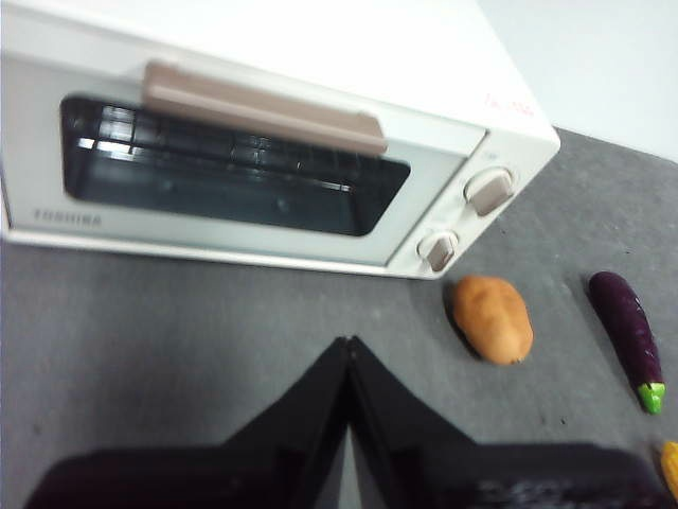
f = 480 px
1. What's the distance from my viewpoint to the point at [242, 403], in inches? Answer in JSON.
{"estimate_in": 14.0}
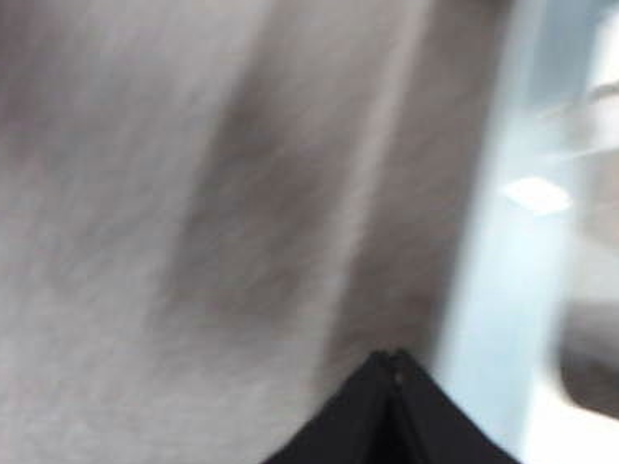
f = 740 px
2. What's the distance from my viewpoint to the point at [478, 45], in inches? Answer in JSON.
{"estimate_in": 8.5}
